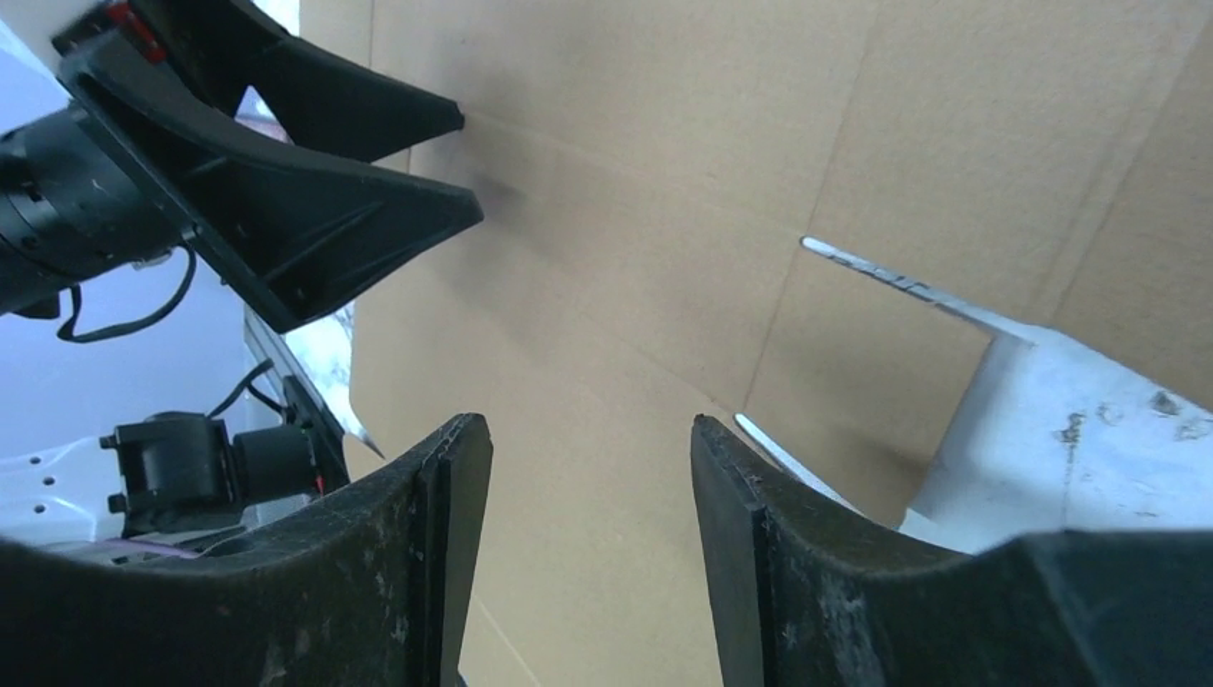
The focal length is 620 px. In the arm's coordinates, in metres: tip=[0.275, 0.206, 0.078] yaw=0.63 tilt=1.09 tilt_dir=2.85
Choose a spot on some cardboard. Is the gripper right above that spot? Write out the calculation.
Cardboard: at (970, 136)
Going straight down, the gripper lands at: (753, 395)
Offset right in the image ≈ 0.060 m
Offset up in the image ≈ 0.065 m
Image right, in the arm's axes = (cos(yaw), sin(yaw)) = (cos(0.63), sin(0.63)) = (0.808, 0.589)
Image up, in the arm's axes = (-sin(yaw), cos(yaw)) = (-0.589, 0.808)
Move = offset right × image right + offset up × image up = 0.060 × (0.808, 0.589) + 0.065 × (-0.589, 0.808) = (0.010, 0.088) m
Target = tip + move = (0.275, 0.206) + (0.010, 0.088) = (0.285, 0.294) m
Length of the move = √(0.010² + 0.088²) = 0.089 m
Lined up (within 0.02 m)? 0.089 ≥ 0.02, so no
